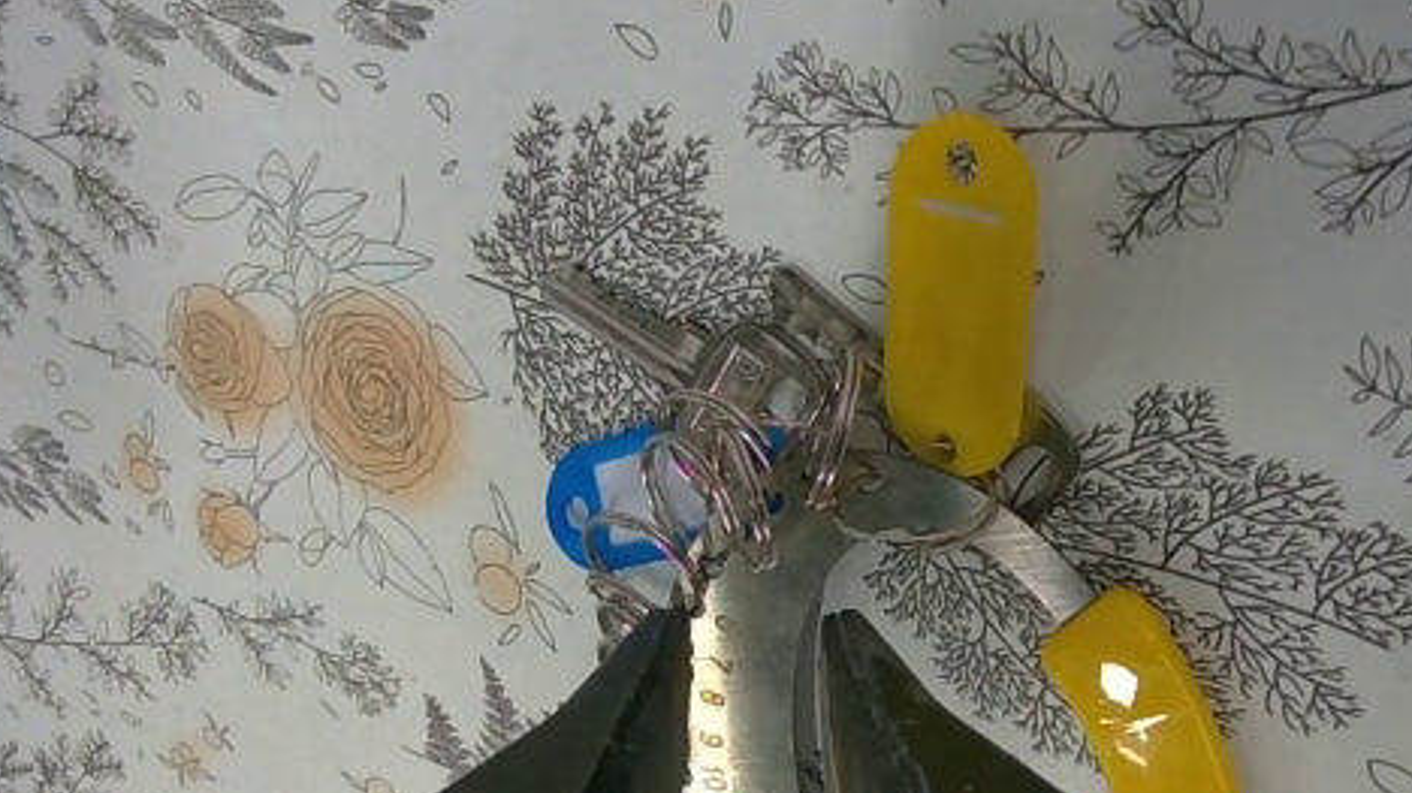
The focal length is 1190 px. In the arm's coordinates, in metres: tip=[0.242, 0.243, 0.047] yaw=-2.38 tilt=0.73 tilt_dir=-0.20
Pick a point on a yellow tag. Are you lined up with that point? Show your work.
Yellow tag: at (963, 221)
Going straight down, the gripper lands at: (867, 550)
Offset right in the picture ≈ 0.016 m
Offset up in the picture ≈ 0.050 m
Picture right, in the arm's axes = (cos(yaw), sin(yaw)) = (cos(-2.38), sin(-2.38)) = (-0.724, -0.690)
Picture up, in the arm's axes = (-sin(yaw), cos(yaw)) = (0.690, -0.724)
Move = offset right · picture right + offset up · picture up = 0.016 · (-0.724, -0.690) + 0.050 · (0.690, -0.724) = (0.023, -0.047) m
Goal = tip + move = (0.242, 0.243) + (0.023, -0.047) = (0.265, 0.196) m
Distance to move = √(0.023² + (-0.047)²) = 0.052 m
Lined up (within 0.02 m)? 0.052 ≥ 0.02, so no
